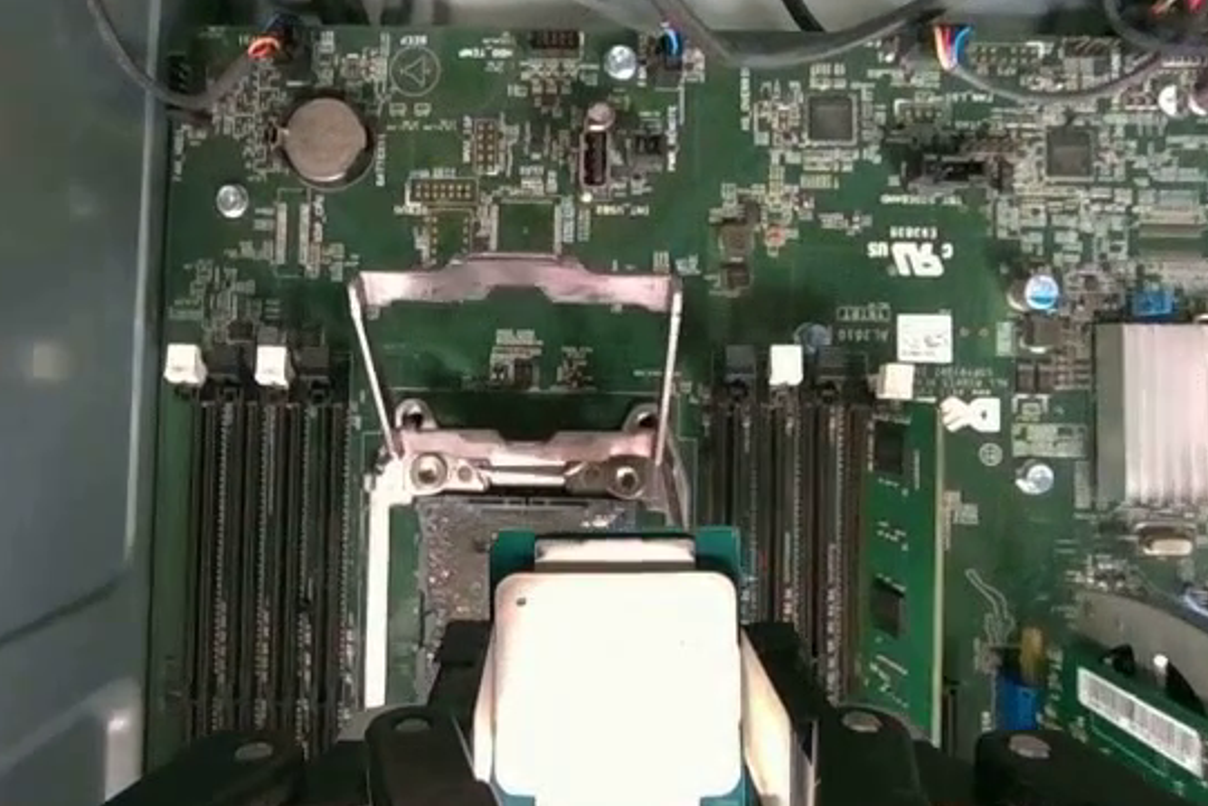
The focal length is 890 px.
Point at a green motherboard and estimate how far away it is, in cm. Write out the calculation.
Location: (900, 249)
Edge pixels: (162, 395), (1095, 395)
Span in the image = 1095 - 162 = 933 px
Physical span ≈ 22.4 cm
Distance from the camera = focal length × physical span / span in the image = 890 × 22.4 / 933 = 21.4 cm
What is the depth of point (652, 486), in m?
0.21
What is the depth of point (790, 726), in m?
0.11
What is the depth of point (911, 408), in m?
0.19
